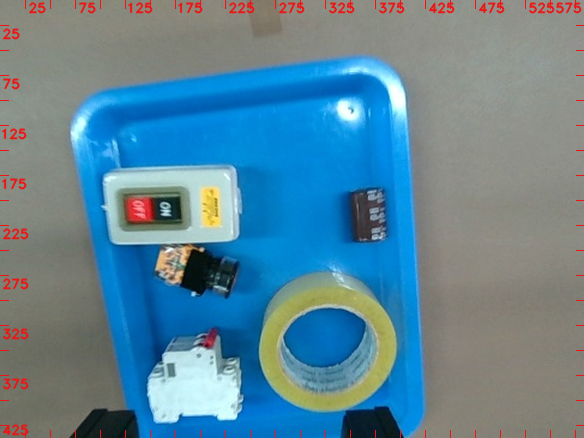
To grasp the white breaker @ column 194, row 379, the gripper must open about 8.2 cm.
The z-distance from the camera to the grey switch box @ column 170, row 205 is 35.2 cm.
